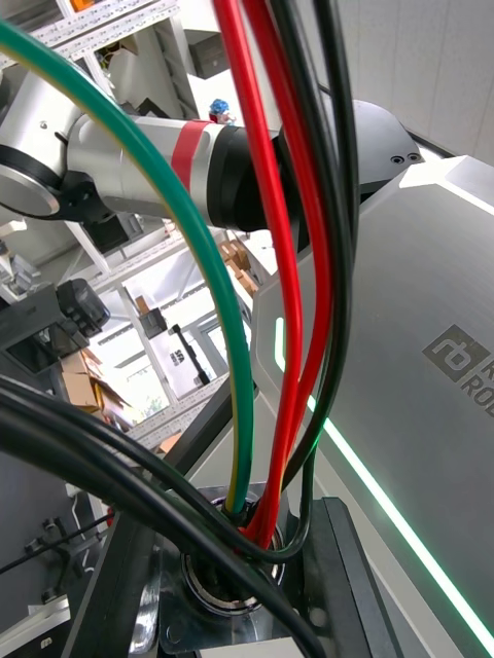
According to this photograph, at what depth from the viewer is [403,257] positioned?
0.569 feet

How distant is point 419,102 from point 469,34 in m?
0.559

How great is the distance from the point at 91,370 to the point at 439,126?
2.920 metres

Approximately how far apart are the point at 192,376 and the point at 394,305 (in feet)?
11.840

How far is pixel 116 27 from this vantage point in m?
2.061

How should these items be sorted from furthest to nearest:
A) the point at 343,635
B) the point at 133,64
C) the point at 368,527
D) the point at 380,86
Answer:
1. the point at 380,86
2. the point at 133,64
3. the point at 368,527
4. the point at 343,635

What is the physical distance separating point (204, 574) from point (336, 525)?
0.103 feet

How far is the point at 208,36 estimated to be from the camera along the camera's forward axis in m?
2.224

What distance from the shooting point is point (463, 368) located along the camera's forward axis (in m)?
0.143

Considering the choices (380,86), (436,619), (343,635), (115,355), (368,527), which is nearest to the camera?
(343,635)

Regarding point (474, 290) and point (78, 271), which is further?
point (78, 271)

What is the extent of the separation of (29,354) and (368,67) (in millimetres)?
3083

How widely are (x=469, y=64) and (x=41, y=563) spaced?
393.8cm

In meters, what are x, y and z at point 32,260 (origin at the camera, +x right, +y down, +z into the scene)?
(-1.642, -0.522, 3.122)

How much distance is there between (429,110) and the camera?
2.526 meters

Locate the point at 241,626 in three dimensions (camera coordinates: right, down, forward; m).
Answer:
(0.000, 0.066, 0.088)

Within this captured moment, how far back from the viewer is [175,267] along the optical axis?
3330mm

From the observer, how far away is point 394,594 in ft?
0.422

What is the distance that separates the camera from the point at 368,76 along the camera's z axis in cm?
284.0

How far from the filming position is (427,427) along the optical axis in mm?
142

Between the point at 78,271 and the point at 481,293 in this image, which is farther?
the point at 78,271

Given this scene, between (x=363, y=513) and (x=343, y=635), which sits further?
(x=363, y=513)

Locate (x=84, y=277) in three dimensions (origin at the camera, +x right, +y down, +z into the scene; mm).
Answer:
(-1222, -390, 3105)
